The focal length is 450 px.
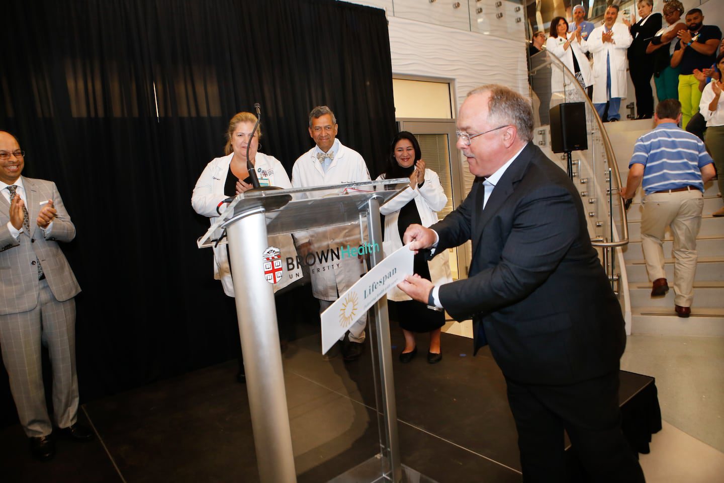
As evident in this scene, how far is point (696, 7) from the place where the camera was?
7.12 meters

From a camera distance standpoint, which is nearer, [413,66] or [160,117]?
[160,117]

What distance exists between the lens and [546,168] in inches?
57.3

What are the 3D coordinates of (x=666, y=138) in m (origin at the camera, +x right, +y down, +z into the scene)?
(2.67, -0.91, 3.90)

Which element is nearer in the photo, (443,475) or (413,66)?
(443,475)

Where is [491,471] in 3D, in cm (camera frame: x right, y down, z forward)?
(58, 103, 199)

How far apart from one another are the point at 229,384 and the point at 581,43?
7448 mm

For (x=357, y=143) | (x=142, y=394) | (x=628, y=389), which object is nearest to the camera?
(x=628, y=389)

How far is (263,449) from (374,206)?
86 centimetres

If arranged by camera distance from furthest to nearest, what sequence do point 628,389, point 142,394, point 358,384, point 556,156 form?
point 556,156 → point 142,394 → point 628,389 → point 358,384

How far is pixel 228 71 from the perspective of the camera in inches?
146

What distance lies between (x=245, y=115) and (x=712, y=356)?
398 centimetres

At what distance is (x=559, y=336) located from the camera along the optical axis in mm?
1409

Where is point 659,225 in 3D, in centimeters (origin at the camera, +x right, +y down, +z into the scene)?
(272, -14, 407)

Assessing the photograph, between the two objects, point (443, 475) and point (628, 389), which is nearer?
point (443, 475)

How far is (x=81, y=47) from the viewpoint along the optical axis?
3129mm

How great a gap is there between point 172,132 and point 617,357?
329 centimetres

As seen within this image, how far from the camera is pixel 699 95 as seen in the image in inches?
226

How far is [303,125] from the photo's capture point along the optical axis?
4.21 m

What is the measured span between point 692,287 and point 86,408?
5121mm

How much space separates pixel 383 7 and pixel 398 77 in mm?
740

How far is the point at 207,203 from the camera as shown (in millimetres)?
2787

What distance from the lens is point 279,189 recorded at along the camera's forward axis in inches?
48.6
